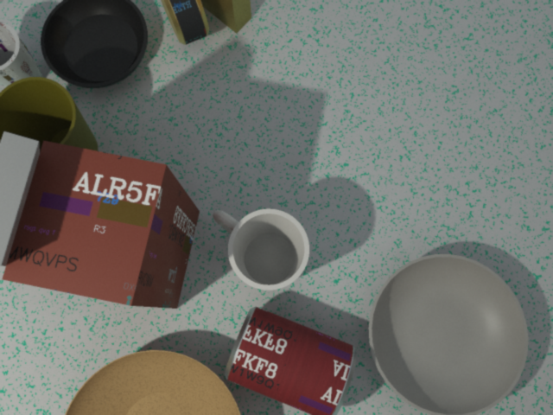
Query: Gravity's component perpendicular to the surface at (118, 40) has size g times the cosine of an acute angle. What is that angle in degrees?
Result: 0°
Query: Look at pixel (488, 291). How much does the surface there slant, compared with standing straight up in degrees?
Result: 43°
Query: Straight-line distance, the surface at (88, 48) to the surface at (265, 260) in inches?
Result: 12.6 inches
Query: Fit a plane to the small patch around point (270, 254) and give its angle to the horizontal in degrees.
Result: 0°
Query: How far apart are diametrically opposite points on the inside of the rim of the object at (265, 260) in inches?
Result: 2.6 inches
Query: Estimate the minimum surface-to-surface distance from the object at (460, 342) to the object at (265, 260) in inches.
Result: 3.1 inches
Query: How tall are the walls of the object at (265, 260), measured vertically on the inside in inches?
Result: 3.4 inches
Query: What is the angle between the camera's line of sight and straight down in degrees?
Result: 11°
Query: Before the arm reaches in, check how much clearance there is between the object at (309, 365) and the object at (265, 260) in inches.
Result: 0.7 inches
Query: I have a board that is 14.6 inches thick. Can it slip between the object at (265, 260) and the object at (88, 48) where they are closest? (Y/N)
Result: N
